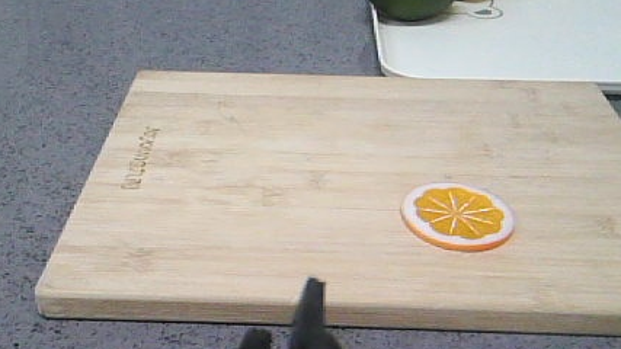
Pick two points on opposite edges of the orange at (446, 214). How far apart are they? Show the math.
Real size ~ 5.8 cm
Endpoints: (402, 206), (513, 228)
Size in pixels = sqrt((513 - 402)**2 + (228 - 206)**2) = 113 px
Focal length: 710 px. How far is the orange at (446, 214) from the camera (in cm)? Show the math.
Depth = focal length * real size / size in pixels = 710 * 5.8 / 113 = 36.4 cm
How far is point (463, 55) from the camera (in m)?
0.59
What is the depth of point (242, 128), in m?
0.45
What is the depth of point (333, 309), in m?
0.33
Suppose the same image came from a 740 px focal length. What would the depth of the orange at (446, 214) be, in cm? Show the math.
Depth = focal length * real size / size in pixels = 740 * 5.8 / 113 = 38.0 cm
